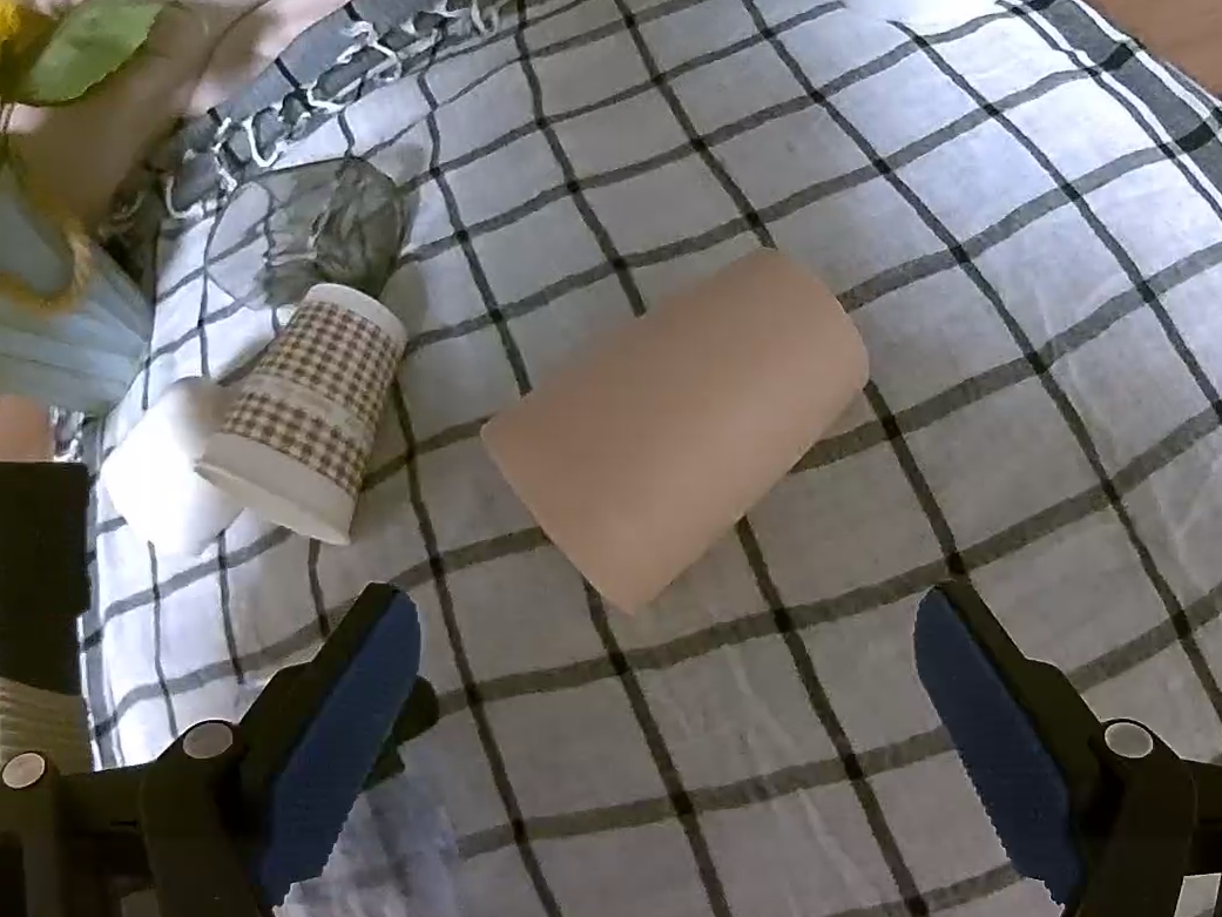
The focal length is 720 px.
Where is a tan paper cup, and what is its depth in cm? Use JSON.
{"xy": [652, 444], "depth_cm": 19.1}
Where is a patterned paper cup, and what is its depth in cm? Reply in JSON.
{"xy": [292, 444], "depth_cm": 24.0}
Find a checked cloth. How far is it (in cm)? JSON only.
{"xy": [1154, 397], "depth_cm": 21.1}
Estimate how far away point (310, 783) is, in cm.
6.9
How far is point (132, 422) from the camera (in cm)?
36.2
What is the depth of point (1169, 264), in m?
0.226
